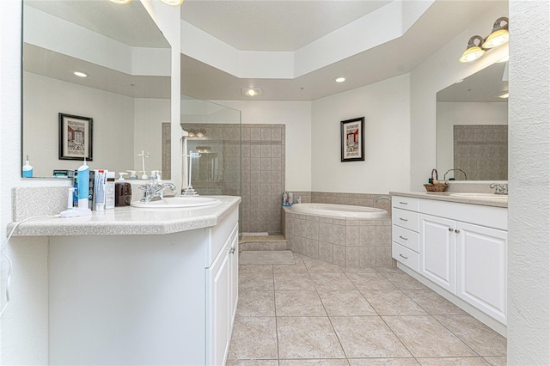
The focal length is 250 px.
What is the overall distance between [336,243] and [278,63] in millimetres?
2417

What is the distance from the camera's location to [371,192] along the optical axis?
3506 mm

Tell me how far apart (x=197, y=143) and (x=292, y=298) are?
2.23m

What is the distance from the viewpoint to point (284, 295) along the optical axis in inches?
82.8

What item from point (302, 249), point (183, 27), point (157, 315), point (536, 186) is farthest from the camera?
point (302, 249)

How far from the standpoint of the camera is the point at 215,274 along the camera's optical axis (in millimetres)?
1013

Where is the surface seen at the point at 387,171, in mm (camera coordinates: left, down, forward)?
(-1520, -157, 3369)

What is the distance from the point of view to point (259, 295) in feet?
6.84

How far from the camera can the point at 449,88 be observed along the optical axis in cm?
256

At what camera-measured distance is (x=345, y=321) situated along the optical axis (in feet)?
5.63

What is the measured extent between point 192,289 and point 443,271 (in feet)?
6.46

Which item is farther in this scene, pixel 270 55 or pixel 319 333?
pixel 270 55

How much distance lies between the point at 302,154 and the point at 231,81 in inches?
63.0

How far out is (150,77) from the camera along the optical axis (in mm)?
1549

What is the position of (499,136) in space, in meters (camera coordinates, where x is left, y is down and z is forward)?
(-2.03, -0.42, 2.24)

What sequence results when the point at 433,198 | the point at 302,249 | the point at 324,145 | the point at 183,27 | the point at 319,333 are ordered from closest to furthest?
the point at 319,333, the point at 433,198, the point at 183,27, the point at 302,249, the point at 324,145

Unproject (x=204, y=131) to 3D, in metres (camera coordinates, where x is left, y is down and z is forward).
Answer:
(0.94, -0.68, 3.31)

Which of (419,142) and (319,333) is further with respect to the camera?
(419,142)

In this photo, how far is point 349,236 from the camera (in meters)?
2.86

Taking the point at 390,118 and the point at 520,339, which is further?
the point at 390,118

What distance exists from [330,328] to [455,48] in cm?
282

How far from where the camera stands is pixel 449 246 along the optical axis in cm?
191

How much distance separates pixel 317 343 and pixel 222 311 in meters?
0.71
